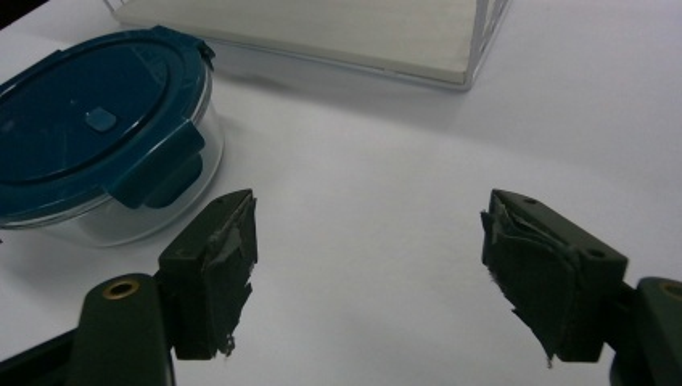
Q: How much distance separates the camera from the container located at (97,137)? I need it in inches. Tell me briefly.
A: Somewhere near 6.8 inches.
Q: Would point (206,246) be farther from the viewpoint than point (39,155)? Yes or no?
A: No.
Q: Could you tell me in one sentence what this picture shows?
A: Two dark, worn gripper fingers are held open over a white surface, with a round, clear, lidded container on the left and part of a clear-sided object with a pale base at the top.
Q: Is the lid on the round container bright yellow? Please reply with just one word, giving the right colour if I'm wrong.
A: Blue
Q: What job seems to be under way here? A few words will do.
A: Unclear; the gripper is open and empty
